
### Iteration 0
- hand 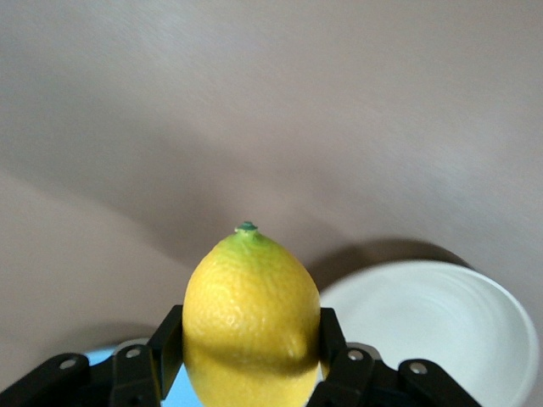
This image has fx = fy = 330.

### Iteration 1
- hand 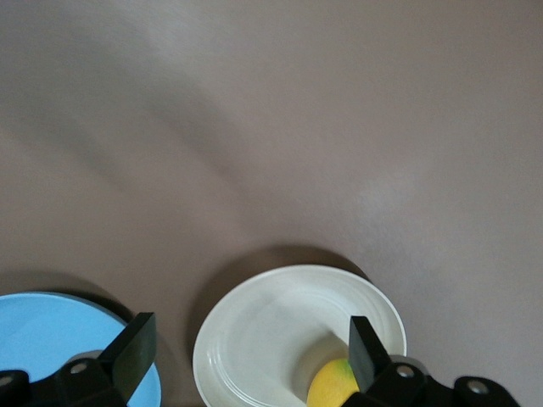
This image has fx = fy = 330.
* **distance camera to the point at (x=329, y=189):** 28.6 cm.
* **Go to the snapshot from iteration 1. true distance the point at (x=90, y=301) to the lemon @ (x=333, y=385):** 23.0 cm.
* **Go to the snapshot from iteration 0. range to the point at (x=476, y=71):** 21.0 cm.
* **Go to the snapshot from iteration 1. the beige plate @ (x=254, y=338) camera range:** 30.8 cm.
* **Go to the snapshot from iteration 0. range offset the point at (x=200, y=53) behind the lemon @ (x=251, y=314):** 8.8 cm.
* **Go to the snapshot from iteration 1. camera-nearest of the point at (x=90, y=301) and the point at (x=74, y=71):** The point at (x=74, y=71).
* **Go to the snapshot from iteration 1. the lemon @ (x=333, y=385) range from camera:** 28.4 cm.
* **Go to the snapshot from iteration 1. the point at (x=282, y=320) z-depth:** 30.6 cm.
